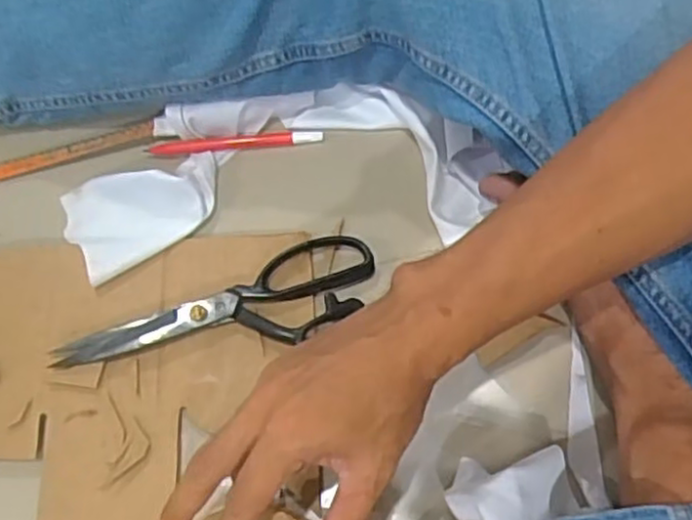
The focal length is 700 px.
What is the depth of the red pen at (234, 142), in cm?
53.1
